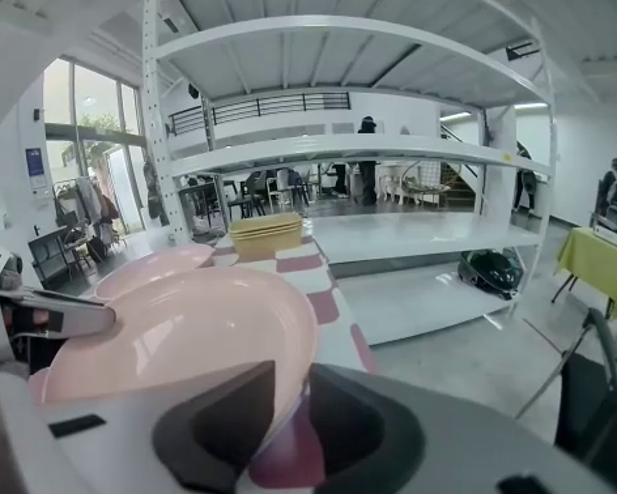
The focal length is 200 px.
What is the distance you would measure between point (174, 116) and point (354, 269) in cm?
680.7

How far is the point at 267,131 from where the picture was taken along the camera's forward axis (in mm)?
5303

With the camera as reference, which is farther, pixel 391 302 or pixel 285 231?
pixel 391 302

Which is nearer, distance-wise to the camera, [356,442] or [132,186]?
[356,442]

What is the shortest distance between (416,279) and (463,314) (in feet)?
1.41

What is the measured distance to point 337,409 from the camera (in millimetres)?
67

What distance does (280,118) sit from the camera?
5.23 metres

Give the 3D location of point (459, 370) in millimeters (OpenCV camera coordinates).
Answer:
(792, 606, 768)

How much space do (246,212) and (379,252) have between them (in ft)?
9.48

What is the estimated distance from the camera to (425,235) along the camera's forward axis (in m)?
0.85

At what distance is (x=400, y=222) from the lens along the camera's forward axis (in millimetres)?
1064

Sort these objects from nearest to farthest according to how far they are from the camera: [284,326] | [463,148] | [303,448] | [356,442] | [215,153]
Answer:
[356,442] → [303,448] → [284,326] → [215,153] → [463,148]

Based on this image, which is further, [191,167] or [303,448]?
[191,167]

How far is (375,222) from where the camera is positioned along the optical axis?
3.509 feet

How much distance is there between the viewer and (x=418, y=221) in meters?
1.10

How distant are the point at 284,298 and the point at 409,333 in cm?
99.9

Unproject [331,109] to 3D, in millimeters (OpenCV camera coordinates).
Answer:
(752, -4305, 5614)

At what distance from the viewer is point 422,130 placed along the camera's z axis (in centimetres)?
322.8

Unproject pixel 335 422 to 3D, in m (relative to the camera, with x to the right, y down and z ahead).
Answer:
(0.013, 0.077, 0.067)

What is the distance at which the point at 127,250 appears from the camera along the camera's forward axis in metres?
2.72

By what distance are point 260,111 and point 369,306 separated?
6070mm

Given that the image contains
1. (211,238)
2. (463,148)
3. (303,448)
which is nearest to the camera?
(303,448)

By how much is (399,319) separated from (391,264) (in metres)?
0.58
